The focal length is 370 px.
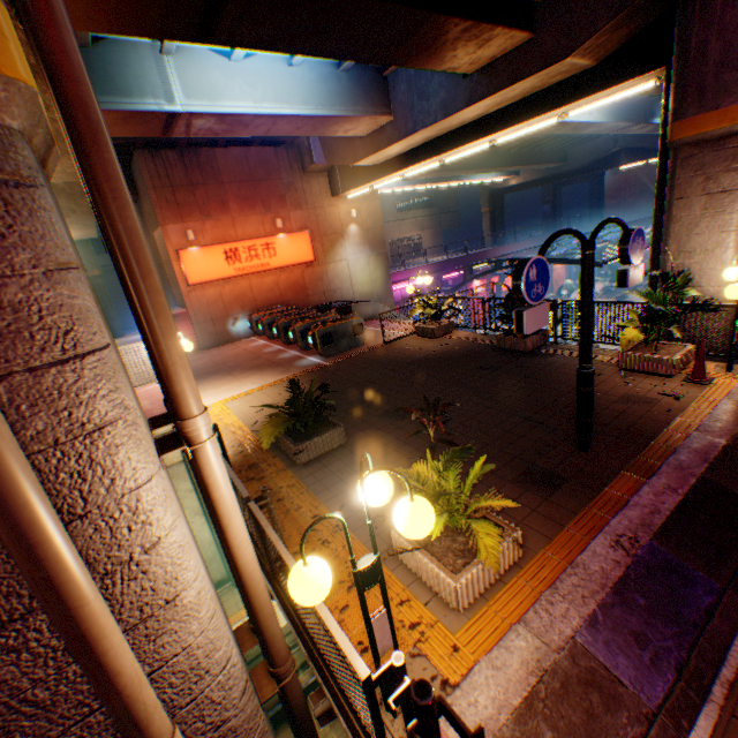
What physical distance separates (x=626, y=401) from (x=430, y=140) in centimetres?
1178

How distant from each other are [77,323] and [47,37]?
144cm

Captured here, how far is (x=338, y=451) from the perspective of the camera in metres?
7.14

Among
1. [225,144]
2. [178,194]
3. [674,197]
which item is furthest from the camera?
[225,144]

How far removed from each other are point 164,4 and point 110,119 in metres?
5.00

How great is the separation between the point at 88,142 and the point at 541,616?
5049 millimetres

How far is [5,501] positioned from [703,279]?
11553mm

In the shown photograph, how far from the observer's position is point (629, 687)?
303 centimetres

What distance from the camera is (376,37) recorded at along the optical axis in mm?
7781

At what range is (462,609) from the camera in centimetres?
380

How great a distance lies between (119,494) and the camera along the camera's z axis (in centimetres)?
203

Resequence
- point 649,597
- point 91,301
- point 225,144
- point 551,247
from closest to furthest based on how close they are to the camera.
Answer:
point 91,301, point 649,597, point 225,144, point 551,247

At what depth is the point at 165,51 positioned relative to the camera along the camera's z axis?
29.9 ft

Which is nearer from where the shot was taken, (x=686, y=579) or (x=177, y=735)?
(x=177, y=735)

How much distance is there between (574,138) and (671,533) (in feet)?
137

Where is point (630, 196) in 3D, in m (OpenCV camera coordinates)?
(30.50, -20.13, 43.09)

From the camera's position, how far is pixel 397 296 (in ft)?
97.6

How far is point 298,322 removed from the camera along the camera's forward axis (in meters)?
14.5

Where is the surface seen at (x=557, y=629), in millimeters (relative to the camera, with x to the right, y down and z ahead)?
(1745, 2407, 3416)

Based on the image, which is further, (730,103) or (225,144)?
(225,144)

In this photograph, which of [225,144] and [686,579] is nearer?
[686,579]

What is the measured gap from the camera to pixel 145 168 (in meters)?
15.7

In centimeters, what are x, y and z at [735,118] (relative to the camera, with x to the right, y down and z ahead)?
(702, -481, 707)
